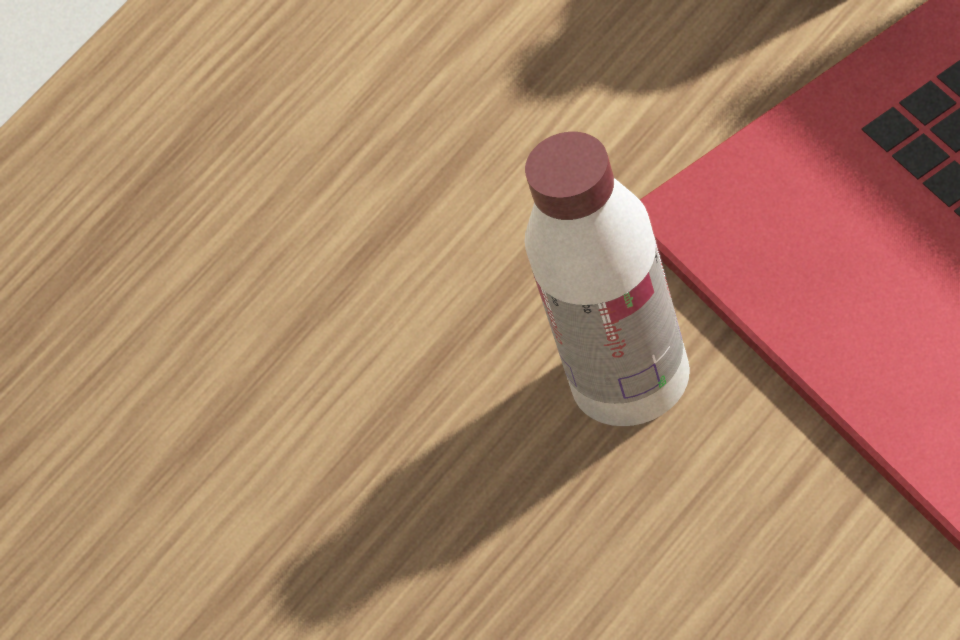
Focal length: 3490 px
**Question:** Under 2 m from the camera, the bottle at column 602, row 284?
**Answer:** Yes

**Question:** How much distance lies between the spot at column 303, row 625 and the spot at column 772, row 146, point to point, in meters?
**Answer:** Approx. 0.3 m

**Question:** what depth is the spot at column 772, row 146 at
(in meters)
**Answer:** Approx. 1.4 m

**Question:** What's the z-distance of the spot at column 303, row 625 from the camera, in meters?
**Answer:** Approx. 1.3 m

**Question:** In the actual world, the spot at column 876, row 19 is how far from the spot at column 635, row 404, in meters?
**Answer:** Approx. 0.2 m

